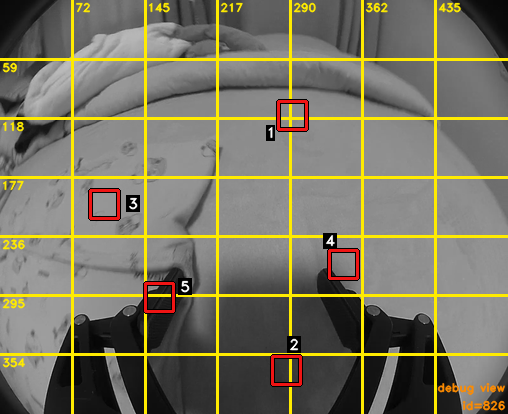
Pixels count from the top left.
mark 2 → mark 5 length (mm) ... 88
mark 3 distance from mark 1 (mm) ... 291
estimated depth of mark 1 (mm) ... 276
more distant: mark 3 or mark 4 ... mark 3
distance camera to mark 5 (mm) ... 83
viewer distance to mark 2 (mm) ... 96
